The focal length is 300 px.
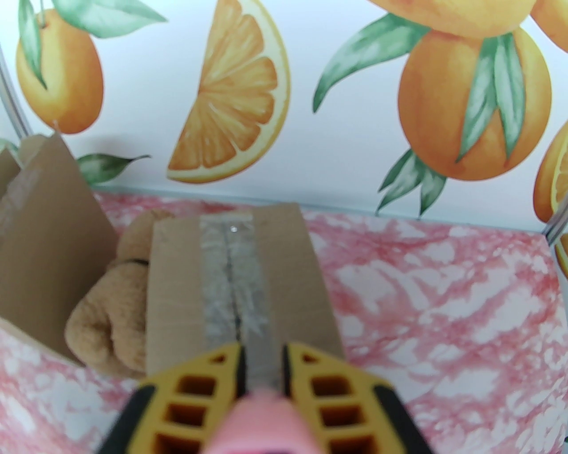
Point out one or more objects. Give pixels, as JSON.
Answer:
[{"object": "express box", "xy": [235, 283]}]

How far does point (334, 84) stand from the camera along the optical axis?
33.9 centimetres

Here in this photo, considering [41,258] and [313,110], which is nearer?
[41,258]

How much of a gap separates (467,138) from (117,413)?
604 millimetres

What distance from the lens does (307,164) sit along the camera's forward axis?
1.458ft

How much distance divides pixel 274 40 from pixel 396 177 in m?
0.27

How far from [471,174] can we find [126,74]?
0.56 metres

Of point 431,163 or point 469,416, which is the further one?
point 431,163

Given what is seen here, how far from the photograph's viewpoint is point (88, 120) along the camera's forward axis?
0.46m

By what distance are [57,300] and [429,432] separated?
1.598ft

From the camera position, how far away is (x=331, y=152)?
41.8 centimetres

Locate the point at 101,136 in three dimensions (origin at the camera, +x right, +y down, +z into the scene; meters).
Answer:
(-0.314, -0.145, 0.483)

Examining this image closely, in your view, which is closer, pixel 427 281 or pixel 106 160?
pixel 427 281

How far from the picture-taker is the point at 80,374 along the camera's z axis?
298 millimetres

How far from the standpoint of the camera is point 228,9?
287 mm

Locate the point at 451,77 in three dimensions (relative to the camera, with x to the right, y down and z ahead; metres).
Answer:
(0.232, -0.170, 0.282)

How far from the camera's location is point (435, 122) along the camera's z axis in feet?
1.10

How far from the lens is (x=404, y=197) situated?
445mm
